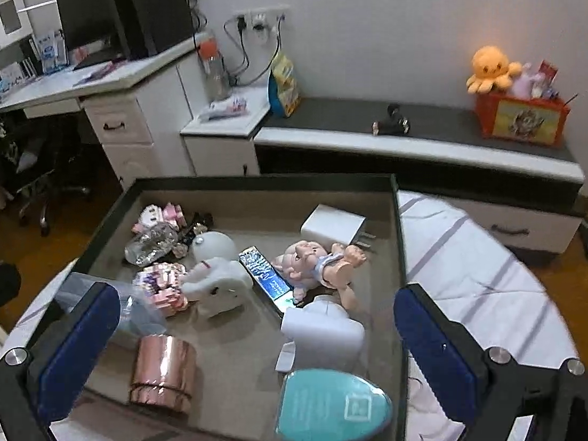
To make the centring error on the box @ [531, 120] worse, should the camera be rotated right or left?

Left

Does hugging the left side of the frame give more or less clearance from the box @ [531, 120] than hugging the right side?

More

